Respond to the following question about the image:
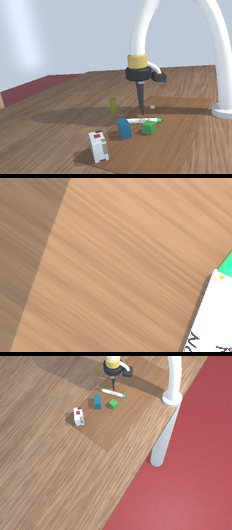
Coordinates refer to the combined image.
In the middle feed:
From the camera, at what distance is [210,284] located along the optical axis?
119mm

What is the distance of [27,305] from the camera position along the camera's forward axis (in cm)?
13.9

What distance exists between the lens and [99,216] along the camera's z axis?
0.13 meters

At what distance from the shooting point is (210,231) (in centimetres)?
12.6

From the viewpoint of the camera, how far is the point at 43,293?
13.8cm

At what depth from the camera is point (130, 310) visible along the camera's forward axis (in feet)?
0.44

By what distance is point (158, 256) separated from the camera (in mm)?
130
